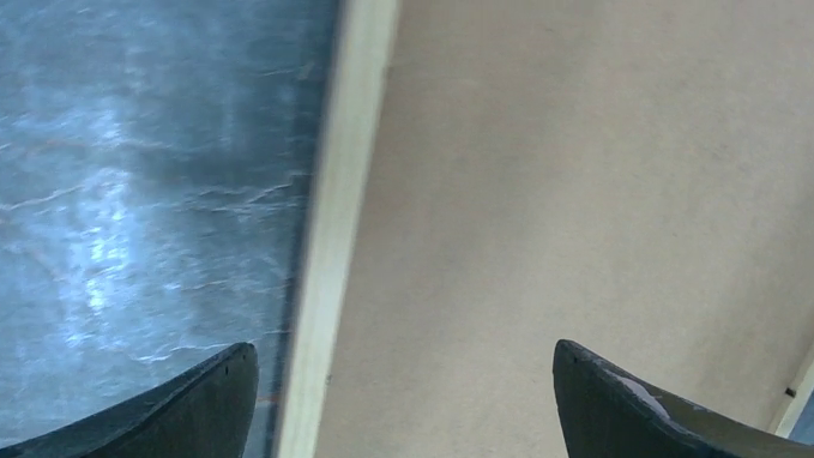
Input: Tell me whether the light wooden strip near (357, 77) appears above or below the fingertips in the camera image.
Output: above
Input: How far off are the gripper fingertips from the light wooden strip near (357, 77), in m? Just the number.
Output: 0.095
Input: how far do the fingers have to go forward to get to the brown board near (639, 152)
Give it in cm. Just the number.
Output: 11.6
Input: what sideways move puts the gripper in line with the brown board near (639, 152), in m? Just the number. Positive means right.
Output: 0.107
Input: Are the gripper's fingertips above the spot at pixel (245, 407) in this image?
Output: yes
